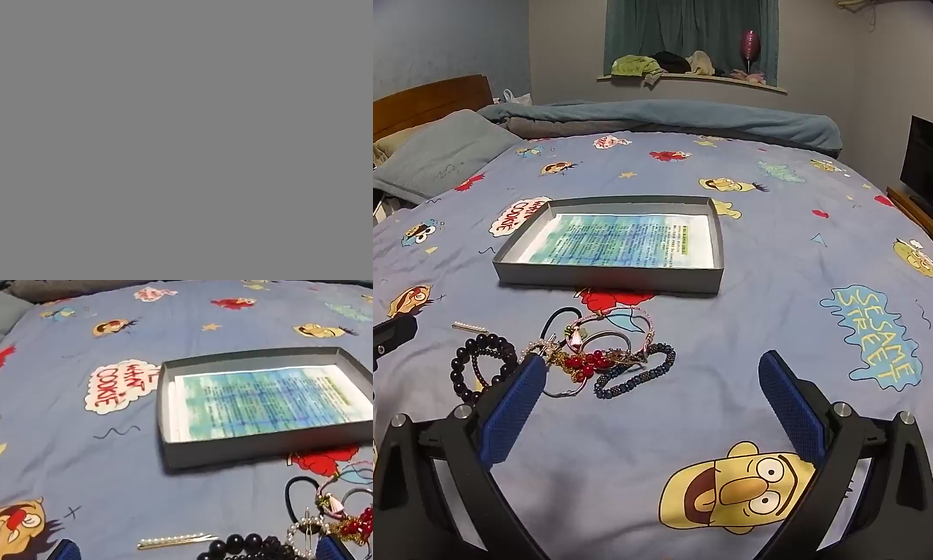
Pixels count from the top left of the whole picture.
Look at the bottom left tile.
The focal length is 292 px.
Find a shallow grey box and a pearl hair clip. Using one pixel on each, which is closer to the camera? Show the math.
Shallow grey box: at (275, 440), depth: about 28.9 cm
Pearl hair clip: at (175, 540), depth: about 24.3 cm
Compare the depths: 24.3 < 28.9
Answer: pearl hair clip
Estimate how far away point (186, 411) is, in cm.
37.6
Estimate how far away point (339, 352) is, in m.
0.419
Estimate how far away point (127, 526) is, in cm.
25.8
